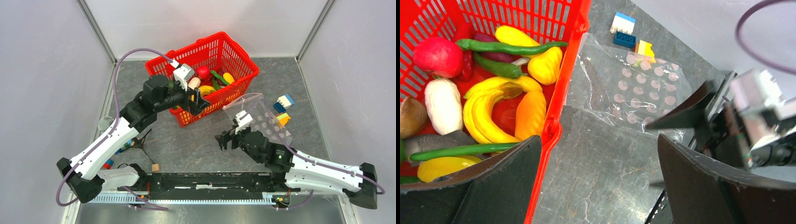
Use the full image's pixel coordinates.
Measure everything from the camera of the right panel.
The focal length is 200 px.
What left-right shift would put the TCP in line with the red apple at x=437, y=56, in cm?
left 29.2
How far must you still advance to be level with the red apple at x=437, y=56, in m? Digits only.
0.229
